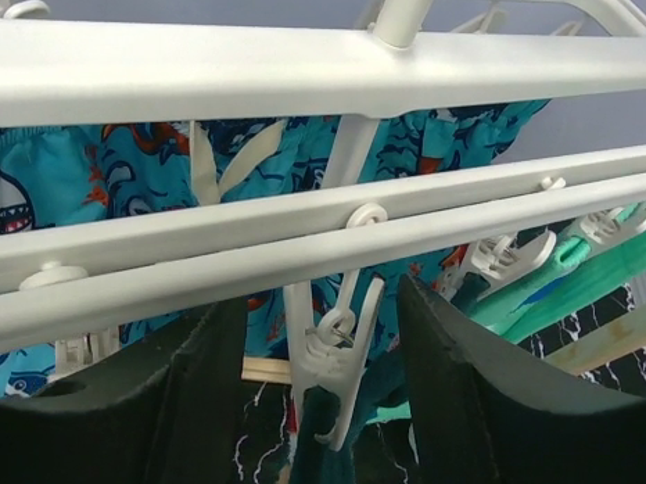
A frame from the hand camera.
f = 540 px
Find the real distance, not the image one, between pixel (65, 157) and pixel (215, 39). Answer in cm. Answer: 13.9 cm
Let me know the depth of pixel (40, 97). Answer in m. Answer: 0.105 m
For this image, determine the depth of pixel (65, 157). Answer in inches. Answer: 9.4 in
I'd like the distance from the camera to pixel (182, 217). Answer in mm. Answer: 110 mm
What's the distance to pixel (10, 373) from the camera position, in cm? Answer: 48.4 cm
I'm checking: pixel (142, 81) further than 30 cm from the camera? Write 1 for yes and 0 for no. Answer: 0
